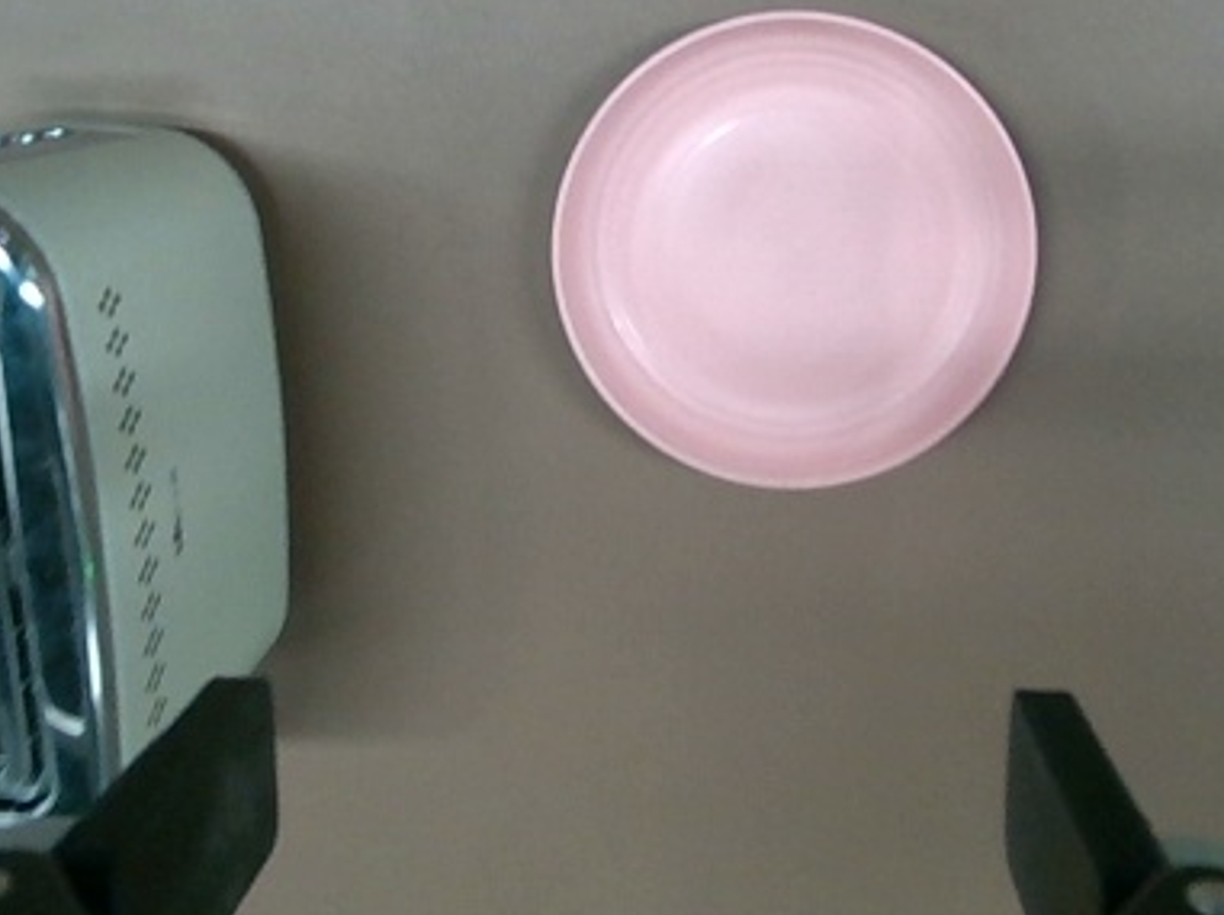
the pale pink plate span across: 20 centimetres
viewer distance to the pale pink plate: 53 centimetres
